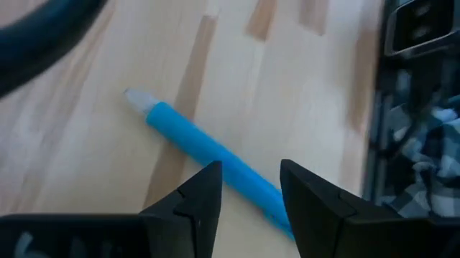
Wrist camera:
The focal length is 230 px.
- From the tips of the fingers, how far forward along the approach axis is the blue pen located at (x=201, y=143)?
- 1.5 cm
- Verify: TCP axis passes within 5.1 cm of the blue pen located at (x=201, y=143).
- Yes
